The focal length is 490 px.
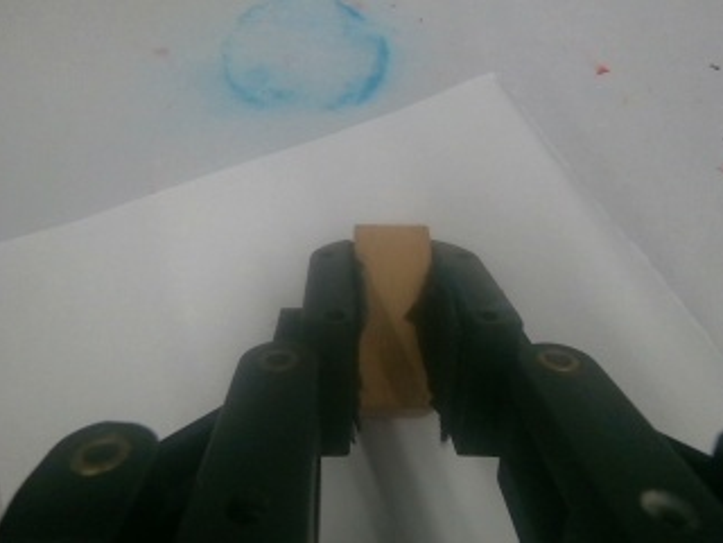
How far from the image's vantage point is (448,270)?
0.088 m

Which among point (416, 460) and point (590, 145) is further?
point (590, 145)

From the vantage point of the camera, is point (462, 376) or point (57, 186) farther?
point (57, 186)

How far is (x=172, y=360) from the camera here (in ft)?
0.363

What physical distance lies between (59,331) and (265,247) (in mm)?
52

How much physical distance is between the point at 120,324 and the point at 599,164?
12.6 cm

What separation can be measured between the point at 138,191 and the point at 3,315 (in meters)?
0.043

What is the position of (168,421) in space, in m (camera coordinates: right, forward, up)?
(-0.042, 0.106, -0.033)

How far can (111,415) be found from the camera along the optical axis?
10.6 centimetres

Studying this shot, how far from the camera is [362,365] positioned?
87 millimetres

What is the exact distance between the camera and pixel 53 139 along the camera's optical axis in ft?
0.432

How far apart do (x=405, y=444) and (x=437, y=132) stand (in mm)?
80

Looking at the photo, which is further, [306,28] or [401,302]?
[306,28]

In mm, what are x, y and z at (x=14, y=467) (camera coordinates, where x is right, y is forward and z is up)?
(-74, 102, -42)

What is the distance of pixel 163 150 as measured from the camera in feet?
0.428

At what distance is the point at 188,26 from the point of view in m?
0.146

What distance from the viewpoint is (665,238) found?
0.122m

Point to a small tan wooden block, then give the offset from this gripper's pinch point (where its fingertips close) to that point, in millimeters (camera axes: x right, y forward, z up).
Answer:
[392,324], offset (-1, -23, -3)
